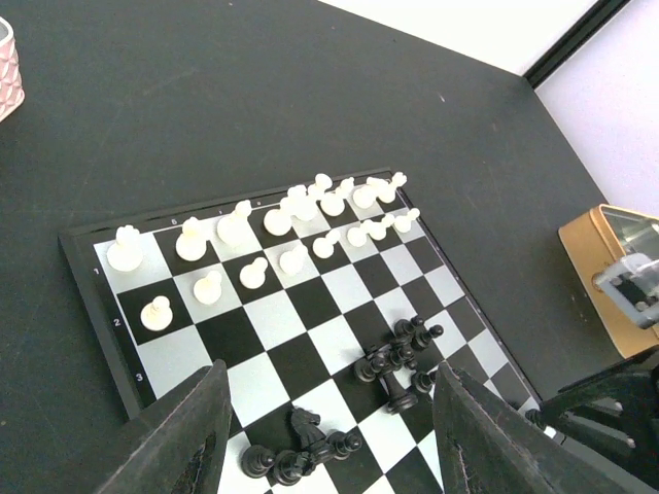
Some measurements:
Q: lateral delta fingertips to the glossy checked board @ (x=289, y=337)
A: To line the gripper up with the glossy checked board @ (x=289, y=337), it needs to move 0.028 m left.
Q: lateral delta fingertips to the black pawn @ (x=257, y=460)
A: To line the gripper up with the black pawn @ (x=257, y=460), it needs to move 0.037 m left.
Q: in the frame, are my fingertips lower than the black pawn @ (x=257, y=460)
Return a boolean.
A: False.
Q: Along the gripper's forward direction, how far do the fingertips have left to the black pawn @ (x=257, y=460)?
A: The black pawn @ (x=257, y=460) lies ahead of the gripper tips, along the gripper axis, by 0.060 m.
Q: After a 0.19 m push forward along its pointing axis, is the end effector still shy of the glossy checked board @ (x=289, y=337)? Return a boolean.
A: false
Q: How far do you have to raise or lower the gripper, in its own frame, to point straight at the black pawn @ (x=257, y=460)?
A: The vertical component of the black pawn @ (x=257, y=460)'s offset from the gripper axis, in the wrist image, is 0.107 m down.
